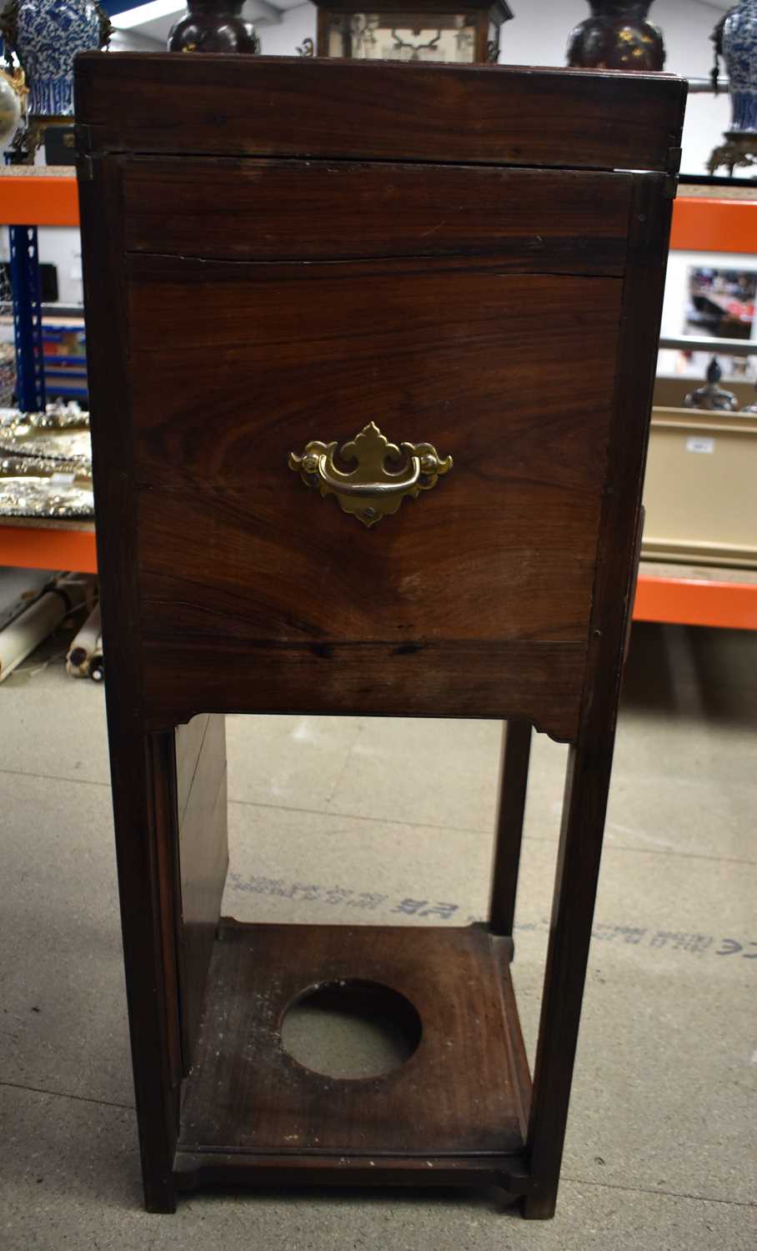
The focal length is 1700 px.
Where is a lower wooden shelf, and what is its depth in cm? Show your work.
Location: (369, 1112)
Endpoints: (189, 1072), (524, 1055)
Size in the image = √((524 − 189)² + (1072 − 1055)²) = 335 px
Real size ≈ 30.7 cm
Distance from the camera = focal length × real size ÷ size in the image = 1700 × 30.7 ÷ 335 = 155.8 cm
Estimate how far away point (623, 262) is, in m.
1.191
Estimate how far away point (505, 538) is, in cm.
125.3
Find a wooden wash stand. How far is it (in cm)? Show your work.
Location: (365, 553)
Endpoints: (339, 1183), (383, 62)
Size in the image = √((383 − 339)² + (1183 − 62)²) = 1122 px
Real size ≈ 81.3 cm
Distance from the camera = focal length × real size ÷ size in the image = 1700 × 81.3 ÷ 1122 = 123.2 cm
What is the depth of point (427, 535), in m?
1.249
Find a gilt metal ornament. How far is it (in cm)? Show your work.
Location: (370, 472)
Endpoints: (289, 467), (448, 472)
Size in the image = √((448 − 289)² + (472 − 467)²) = 159 px
Real size ≈ 11.4 cm
Distance from the camera = focal length × real size ÷ size in the image = 1700 × 11.4 ÷ 159 = 121.9 cm
